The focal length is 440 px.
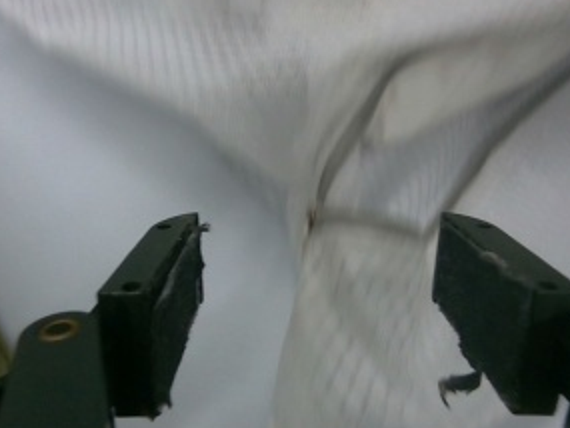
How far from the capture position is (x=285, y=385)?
0.582 ft

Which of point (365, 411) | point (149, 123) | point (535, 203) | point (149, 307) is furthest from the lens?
point (149, 123)

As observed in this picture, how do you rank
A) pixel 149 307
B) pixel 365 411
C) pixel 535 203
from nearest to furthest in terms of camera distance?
1. pixel 149 307
2. pixel 365 411
3. pixel 535 203

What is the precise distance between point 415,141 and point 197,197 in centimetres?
12.2

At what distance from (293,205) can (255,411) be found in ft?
0.327

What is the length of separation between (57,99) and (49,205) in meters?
0.081

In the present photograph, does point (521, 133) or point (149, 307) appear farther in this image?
point (521, 133)

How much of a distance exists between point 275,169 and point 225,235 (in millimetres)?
47

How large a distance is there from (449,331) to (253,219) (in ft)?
0.346

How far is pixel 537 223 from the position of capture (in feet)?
0.700

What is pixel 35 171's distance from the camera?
24.3 cm

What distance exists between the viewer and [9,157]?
0.249m

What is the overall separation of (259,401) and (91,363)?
0.129 meters

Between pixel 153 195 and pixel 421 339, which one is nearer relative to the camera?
pixel 421 339

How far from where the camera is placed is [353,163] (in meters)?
0.232

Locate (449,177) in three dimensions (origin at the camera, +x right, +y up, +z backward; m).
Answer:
(0.087, 0.020, -0.230)

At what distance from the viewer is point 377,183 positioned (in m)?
0.226

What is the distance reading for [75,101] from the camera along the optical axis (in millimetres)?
270

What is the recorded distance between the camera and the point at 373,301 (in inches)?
7.69

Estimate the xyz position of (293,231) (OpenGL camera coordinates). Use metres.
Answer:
(0.004, -0.008, -0.218)

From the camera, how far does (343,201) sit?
0.221m

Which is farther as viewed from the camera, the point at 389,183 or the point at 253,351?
the point at 389,183

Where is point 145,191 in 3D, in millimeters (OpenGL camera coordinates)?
(-76, 12, -234)
